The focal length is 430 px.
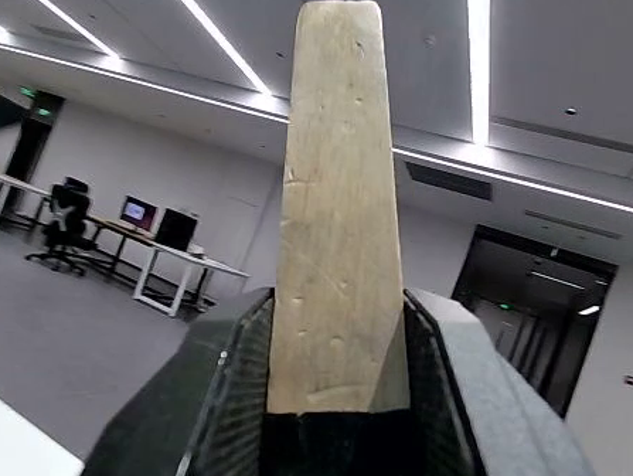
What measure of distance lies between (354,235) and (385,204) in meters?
0.011

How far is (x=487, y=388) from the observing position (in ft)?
0.194

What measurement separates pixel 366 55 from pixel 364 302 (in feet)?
0.244

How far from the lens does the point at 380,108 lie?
0.117 meters

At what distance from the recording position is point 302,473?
7.8 centimetres

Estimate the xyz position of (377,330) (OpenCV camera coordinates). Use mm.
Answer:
(13, 19, 88)

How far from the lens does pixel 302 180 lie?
0.106 metres

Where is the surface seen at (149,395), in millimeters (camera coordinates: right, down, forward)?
(-24, 23, 62)

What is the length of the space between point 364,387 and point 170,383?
0.123 ft

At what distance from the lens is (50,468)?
491 mm

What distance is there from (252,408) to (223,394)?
0.015 m

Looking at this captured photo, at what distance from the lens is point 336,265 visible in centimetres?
9.5

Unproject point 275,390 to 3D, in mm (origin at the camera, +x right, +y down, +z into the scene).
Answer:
(-8, 30, 83)

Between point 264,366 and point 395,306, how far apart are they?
30mm

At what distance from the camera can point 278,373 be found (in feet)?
0.278

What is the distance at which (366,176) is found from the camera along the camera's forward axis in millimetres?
107

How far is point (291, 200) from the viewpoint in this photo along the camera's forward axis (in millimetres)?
104

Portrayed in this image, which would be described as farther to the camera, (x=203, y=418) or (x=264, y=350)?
(x=264, y=350)
